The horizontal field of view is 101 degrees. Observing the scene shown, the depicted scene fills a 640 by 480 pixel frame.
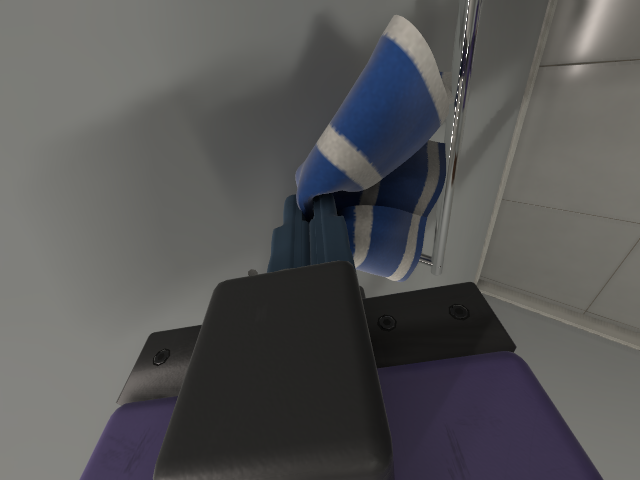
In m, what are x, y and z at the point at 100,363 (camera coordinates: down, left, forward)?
(0.068, 0.121, 0.147)

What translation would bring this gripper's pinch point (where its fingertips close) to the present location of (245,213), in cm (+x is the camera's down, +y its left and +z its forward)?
(-0.3, 4.9, 3.4)

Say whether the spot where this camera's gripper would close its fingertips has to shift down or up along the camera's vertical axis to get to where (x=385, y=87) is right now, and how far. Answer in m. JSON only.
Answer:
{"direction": "up", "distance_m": 0.046}

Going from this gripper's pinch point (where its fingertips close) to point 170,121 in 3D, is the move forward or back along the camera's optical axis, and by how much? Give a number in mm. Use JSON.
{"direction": "back", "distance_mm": 19}

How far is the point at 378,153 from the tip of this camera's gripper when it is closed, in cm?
5.1

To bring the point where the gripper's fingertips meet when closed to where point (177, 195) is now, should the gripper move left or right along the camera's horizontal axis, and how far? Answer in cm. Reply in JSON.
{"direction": "left", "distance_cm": 7.7}

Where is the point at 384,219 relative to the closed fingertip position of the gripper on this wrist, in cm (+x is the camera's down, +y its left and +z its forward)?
(0.3, -4.6, 1.5)

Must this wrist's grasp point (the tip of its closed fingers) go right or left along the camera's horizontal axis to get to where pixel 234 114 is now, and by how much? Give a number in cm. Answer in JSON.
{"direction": "left", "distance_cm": 4.8}

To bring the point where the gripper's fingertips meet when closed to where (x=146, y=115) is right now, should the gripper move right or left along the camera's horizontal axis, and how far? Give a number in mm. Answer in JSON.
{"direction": "left", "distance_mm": 80}

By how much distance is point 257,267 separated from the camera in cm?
21.6

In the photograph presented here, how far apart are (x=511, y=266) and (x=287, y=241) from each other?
189.3cm

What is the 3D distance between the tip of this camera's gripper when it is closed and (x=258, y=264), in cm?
8.3

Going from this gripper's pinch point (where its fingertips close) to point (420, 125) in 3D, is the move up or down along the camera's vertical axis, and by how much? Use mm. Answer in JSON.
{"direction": "up", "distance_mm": 39}

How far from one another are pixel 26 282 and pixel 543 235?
1.807 m

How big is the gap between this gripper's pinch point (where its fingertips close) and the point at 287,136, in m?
0.078

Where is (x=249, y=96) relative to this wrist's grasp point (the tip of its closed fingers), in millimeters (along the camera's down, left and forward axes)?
(-74, 40, 10)

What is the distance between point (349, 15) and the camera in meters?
0.213

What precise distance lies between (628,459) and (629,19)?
1599 mm

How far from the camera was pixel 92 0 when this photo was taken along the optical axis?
0.346ft

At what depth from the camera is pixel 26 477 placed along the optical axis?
0.445 feet
